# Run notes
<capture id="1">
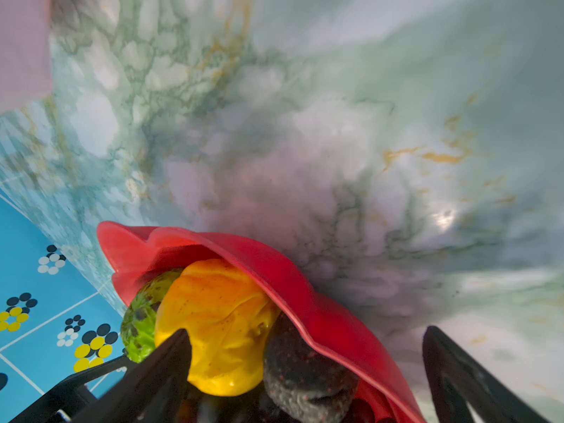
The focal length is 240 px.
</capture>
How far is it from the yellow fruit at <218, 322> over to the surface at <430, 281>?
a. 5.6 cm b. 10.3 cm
b. 10.3 cm
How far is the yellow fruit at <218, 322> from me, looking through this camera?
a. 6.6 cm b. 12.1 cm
b. 12.1 cm
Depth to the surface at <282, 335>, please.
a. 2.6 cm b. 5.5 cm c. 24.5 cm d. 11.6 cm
d. 11.6 cm
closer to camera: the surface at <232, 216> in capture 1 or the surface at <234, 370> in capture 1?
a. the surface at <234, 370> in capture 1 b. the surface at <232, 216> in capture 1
a. the surface at <234, 370> in capture 1
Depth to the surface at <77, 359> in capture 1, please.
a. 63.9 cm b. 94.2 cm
a. 63.9 cm
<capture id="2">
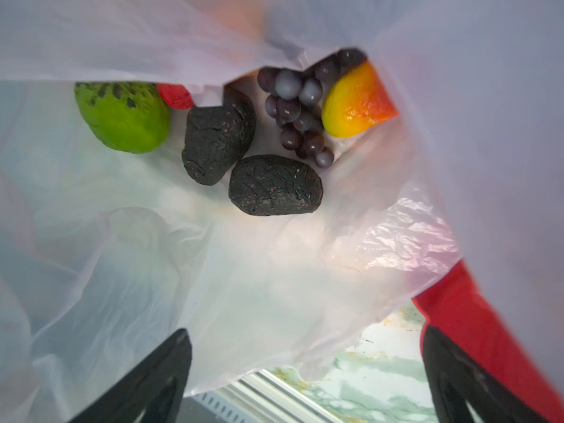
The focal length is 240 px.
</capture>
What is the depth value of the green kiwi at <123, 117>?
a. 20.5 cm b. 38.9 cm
a. 20.5 cm
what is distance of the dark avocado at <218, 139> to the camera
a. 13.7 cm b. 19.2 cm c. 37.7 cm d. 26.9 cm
b. 19.2 cm
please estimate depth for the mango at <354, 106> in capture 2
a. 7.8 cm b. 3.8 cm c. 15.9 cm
c. 15.9 cm
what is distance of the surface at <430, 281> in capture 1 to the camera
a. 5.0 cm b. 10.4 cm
b. 10.4 cm
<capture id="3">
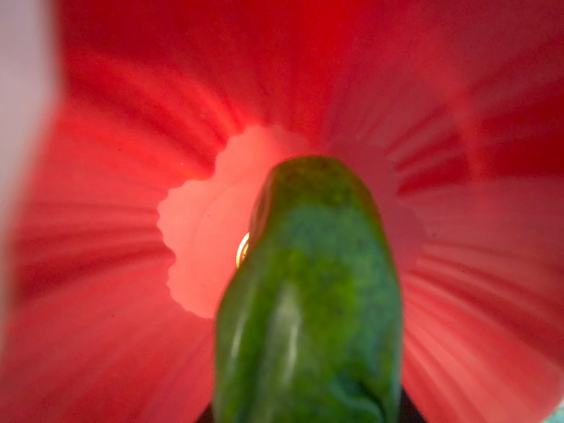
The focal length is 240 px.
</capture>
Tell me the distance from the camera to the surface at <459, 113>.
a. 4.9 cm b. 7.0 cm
b. 7.0 cm
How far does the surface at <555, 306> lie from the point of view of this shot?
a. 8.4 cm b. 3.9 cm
a. 8.4 cm
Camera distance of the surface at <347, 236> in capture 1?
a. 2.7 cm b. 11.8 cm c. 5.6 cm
b. 11.8 cm
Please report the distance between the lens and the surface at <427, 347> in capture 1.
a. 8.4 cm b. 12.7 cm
a. 8.4 cm
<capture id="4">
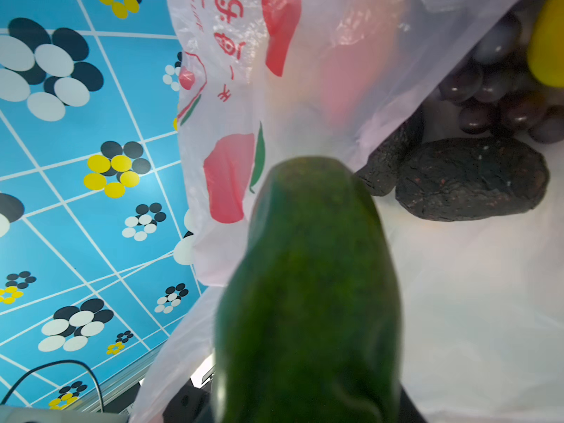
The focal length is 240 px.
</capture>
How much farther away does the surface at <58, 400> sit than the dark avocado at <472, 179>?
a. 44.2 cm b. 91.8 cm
a. 44.2 cm
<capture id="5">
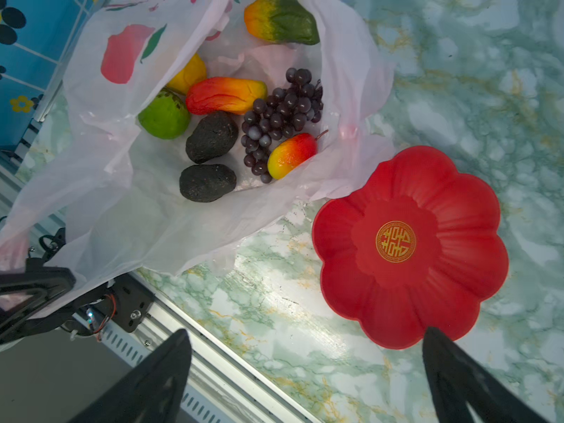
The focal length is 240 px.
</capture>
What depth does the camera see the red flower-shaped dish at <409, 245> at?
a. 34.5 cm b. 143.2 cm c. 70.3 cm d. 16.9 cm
a. 34.5 cm
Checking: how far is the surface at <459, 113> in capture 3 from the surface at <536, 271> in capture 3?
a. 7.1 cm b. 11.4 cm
a. 7.1 cm
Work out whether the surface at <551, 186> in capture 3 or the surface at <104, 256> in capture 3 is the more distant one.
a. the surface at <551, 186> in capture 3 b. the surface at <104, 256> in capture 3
b. the surface at <104, 256> in capture 3
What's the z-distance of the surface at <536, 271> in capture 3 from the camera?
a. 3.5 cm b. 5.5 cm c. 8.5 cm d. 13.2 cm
c. 8.5 cm
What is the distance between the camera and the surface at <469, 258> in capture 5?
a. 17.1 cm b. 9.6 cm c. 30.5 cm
c. 30.5 cm
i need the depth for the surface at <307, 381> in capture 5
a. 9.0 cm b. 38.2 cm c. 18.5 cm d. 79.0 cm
b. 38.2 cm
